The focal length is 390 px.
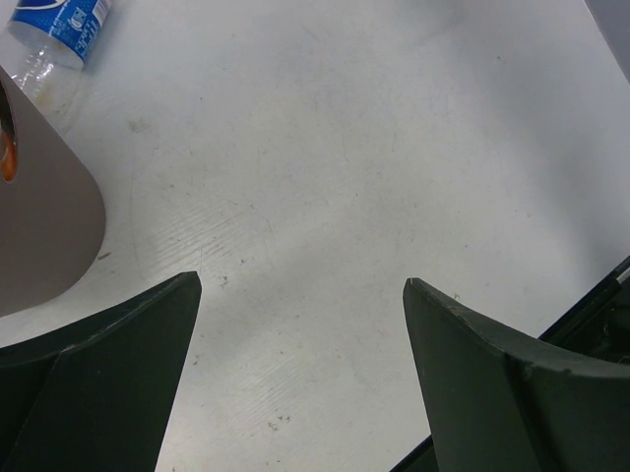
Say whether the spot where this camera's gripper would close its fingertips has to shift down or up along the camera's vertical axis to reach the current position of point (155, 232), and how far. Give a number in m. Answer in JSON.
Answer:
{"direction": "up", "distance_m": 0.025}

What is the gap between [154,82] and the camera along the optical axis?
1.260 feet

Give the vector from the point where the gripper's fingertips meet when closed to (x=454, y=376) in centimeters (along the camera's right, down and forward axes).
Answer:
(4.0, 1.7, -5.3)

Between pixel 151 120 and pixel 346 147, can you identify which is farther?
pixel 346 147

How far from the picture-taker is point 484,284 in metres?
0.46

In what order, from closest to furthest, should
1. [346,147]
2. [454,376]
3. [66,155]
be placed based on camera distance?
[454,376]
[66,155]
[346,147]

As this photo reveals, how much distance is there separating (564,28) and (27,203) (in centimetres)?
65.9

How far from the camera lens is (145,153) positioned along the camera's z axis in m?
0.38

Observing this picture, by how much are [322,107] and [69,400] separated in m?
0.40

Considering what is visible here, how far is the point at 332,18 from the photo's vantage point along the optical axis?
1.447 ft

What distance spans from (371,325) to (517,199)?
25.0 cm

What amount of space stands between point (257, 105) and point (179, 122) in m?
0.08

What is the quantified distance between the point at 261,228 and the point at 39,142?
0.22 metres

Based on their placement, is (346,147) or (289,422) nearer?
(289,422)

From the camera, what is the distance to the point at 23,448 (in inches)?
2.54

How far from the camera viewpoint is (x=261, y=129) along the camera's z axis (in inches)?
16.05

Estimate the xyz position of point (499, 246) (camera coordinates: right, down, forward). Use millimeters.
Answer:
(228, 7, 471)

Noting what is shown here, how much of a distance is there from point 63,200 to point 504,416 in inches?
10.06

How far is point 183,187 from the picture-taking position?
1.254ft

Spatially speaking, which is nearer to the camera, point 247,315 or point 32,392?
point 32,392

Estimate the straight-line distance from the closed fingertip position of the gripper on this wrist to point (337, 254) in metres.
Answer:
0.27

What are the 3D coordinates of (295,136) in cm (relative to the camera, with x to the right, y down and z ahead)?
(-1.8, -11.2, 41.7)

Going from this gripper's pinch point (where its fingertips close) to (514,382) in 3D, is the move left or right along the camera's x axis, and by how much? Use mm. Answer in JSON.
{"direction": "right", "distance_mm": 41}

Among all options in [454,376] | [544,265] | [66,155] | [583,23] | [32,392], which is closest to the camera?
[32,392]

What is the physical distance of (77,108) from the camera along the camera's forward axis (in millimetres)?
364

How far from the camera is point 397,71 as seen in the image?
0.46 m

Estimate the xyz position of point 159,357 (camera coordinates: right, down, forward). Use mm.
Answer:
(-45, 35, 114)
